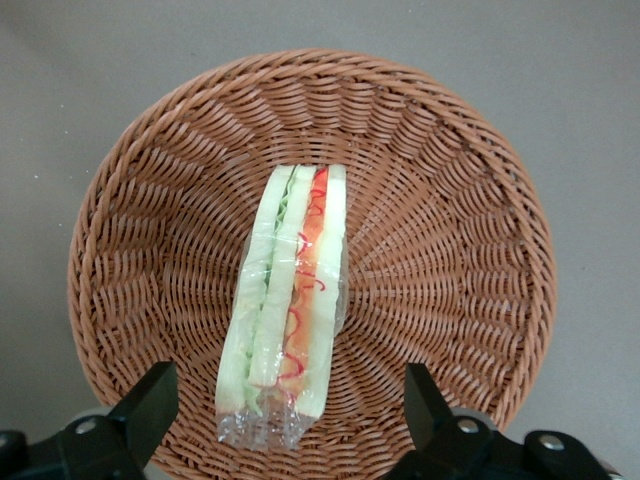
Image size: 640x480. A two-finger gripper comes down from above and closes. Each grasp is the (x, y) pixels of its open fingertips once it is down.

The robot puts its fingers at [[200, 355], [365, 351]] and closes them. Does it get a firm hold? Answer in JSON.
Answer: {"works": true}

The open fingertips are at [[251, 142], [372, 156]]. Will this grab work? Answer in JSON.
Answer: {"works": false, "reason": "misses"}

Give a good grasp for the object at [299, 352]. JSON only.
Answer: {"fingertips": [[206, 320], [364, 340]]}

